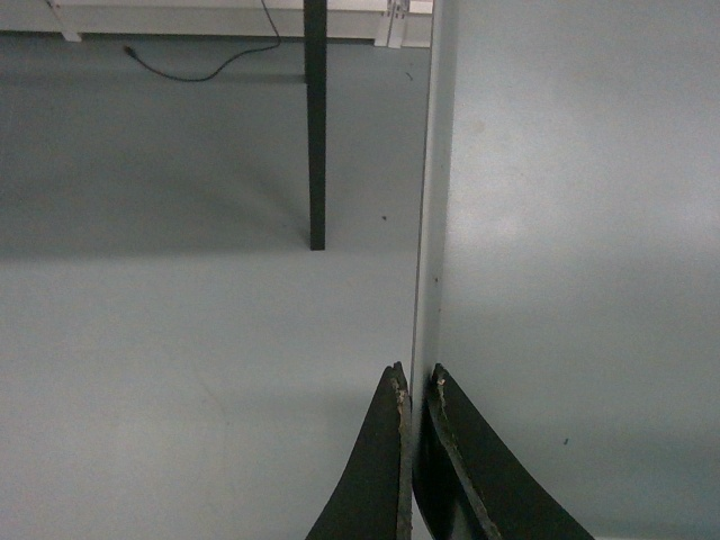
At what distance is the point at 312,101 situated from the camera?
799 millimetres

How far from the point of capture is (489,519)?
2.45 inches

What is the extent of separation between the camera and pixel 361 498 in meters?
0.065

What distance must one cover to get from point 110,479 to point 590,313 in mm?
964

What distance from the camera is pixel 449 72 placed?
112 mm

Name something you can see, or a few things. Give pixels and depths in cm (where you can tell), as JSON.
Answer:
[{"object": "cable", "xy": [198, 80]}, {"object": "tray", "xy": [561, 225], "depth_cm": 11.0}, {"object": "black table leg", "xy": [316, 124], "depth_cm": 82.4}]

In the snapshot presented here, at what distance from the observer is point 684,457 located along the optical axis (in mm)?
107

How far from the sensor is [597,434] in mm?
106

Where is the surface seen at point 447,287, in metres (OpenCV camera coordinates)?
(0.018, 0.002, 0.106)

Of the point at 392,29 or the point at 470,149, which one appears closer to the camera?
the point at 470,149

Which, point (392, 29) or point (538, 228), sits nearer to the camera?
point (538, 228)

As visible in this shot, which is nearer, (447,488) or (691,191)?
(447,488)

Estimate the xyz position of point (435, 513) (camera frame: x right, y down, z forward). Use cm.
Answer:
(1.2, 4.3, 8.4)

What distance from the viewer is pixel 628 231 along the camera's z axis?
111mm

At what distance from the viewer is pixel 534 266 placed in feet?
0.357

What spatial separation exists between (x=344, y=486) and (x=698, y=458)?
3.63 inches

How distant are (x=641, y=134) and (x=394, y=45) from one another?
142.1 cm

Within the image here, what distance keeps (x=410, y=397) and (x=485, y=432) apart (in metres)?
0.017
